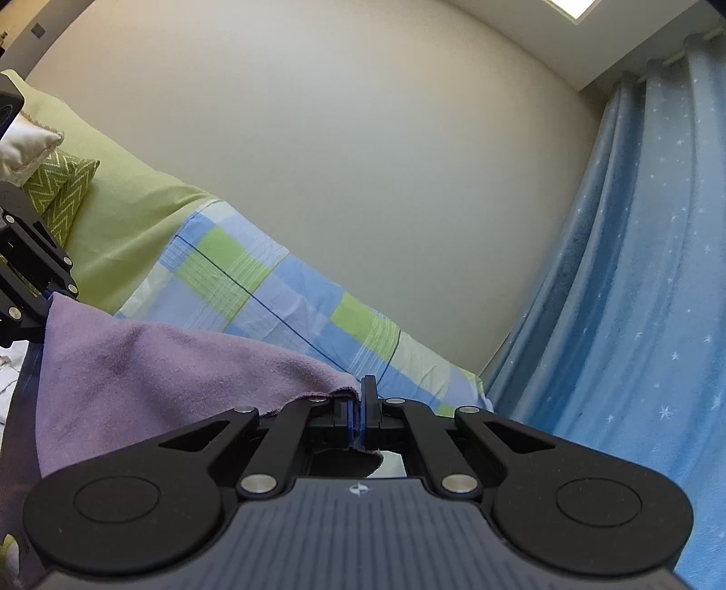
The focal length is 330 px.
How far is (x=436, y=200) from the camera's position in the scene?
113.8 cm

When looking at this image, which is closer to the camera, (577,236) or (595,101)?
(577,236)

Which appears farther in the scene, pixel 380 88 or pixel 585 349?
pixel 380 88

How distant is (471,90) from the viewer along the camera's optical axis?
116.7cm

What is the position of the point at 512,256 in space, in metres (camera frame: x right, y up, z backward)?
(0.576, 0.188, -1.175)

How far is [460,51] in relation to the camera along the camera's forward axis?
1165 mm

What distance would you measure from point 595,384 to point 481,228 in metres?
0.708

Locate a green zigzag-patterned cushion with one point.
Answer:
[58,191]

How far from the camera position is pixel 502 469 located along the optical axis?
60 millimetres

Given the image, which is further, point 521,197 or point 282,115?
point 521,197

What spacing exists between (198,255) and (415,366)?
1.786ft

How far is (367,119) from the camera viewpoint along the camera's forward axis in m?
1.104

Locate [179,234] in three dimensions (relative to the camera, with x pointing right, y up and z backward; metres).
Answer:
(-0.398, 0.160, -0.662)

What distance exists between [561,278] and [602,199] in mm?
331

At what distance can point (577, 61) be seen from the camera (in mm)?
1049

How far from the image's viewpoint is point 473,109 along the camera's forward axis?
116.7 cm

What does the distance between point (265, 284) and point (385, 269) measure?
49.8 centimetres

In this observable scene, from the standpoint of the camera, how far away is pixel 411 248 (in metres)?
1.118
